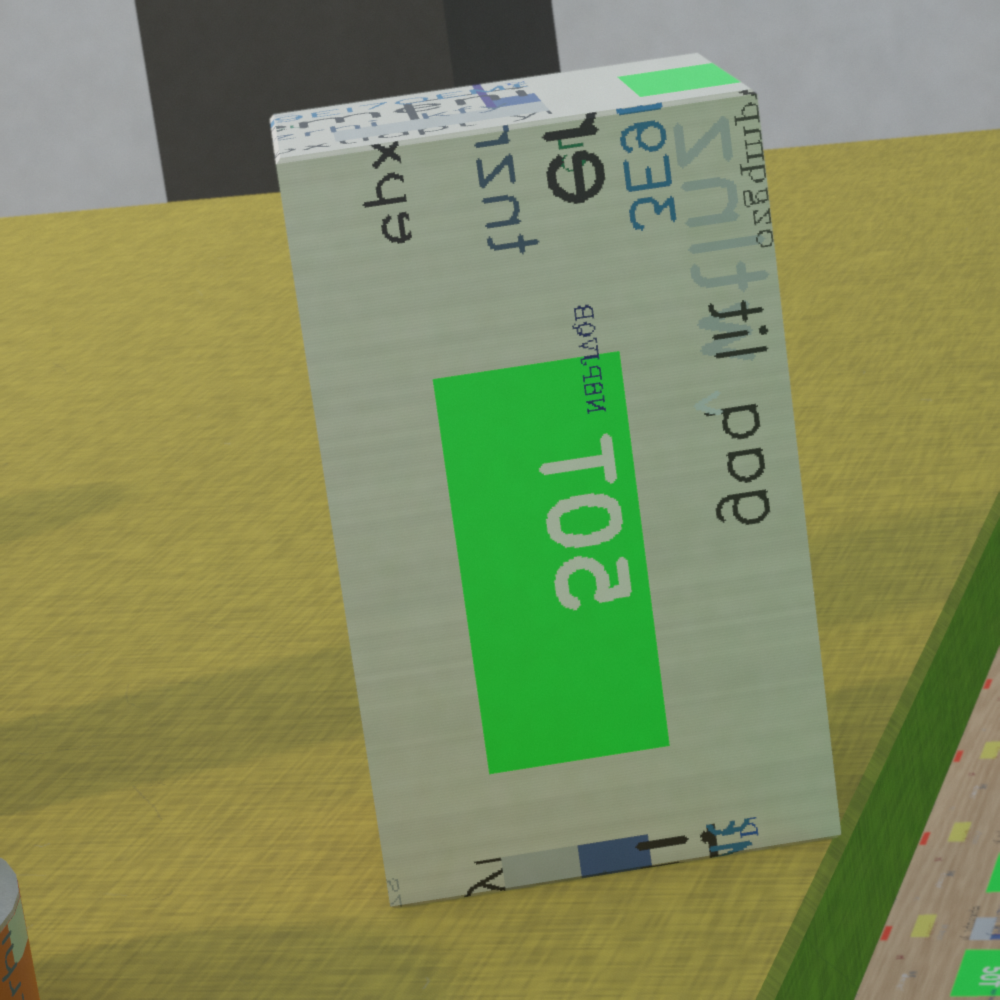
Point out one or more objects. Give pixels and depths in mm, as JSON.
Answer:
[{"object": "box", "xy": [561, 473], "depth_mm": 521}]

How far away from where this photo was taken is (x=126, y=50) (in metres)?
3.390

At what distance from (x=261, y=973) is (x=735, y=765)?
89 mm

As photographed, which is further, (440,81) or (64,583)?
(440,81)

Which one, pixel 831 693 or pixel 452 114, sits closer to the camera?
pixel 452 114

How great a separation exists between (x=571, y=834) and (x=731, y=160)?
0.394 feet

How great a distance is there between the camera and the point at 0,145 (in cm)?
337.4

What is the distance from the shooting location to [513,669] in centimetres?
52.8

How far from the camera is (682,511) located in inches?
20.64

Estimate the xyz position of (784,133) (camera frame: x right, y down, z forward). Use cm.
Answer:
(33.3, -42.9, 361.8)

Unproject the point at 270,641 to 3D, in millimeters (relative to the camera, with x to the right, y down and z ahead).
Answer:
(-52, 32, 705)

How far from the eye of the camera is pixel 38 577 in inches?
31.00

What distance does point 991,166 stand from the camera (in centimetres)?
119.2

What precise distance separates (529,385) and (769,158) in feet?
2.573

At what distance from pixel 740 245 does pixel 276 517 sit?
319 mm

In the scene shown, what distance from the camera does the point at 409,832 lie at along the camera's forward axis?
1.752 ft

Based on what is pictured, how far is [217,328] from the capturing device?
1083mm

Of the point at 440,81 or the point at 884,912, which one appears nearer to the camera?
the point at 884,912
